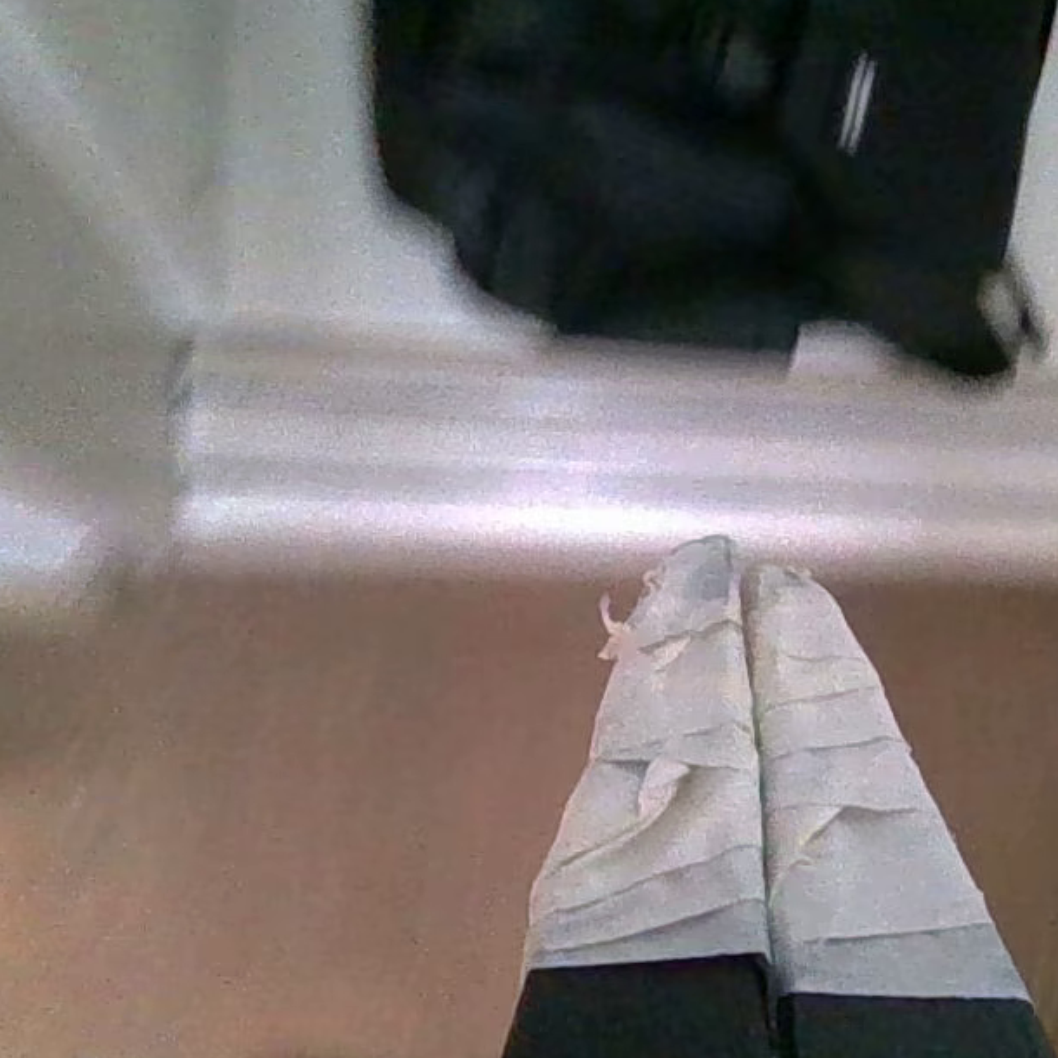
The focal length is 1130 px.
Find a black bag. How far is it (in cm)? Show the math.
Pixel: (711, 167)
Edge pixels: (387, 182), (1017, 182)
Apparent size = 1017 - 387 = 630 px
Real size ≈ 31.9 cm
Distance = focal length * real size / apparent size = 1130 * 31.9 / 630 = 57.2 cm
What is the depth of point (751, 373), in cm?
59.2
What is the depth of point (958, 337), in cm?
56.7
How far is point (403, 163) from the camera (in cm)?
52.2
